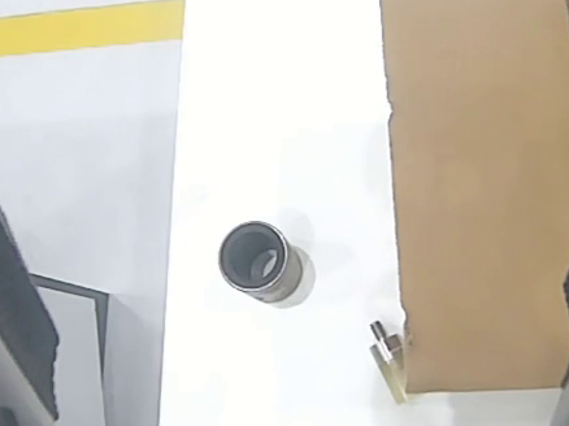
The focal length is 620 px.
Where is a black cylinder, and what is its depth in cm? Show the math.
Location: (263, 261)
Edge pixels: (243, 291), (288, 240)
Size in pixels = sqrt((288 - 243)**2 + (291 - 240)**2) = 68 px
Physical size ~ 4.7 cm
Distance = focal length * physical size / size in pixels = 620 * 4.7 / 68 = 42.9 cm
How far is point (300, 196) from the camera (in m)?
0.528
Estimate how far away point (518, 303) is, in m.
0.309
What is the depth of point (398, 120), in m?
0.330
